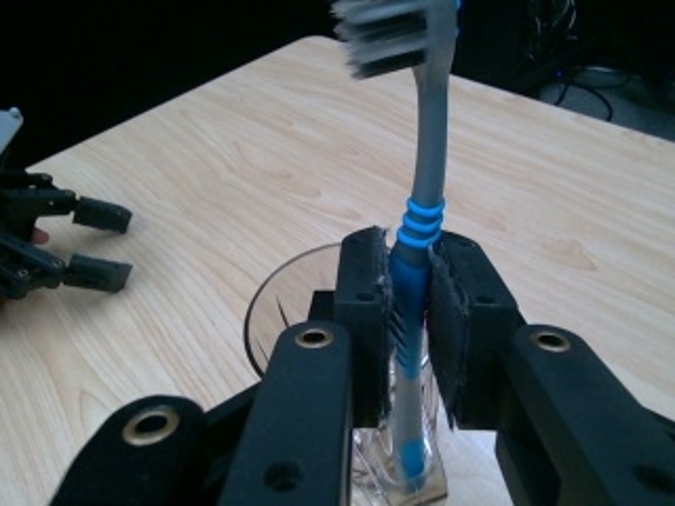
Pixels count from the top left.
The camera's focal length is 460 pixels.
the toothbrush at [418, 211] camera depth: 87 mm
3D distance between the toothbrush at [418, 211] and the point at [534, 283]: 238 mm
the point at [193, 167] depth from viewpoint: 455 mm
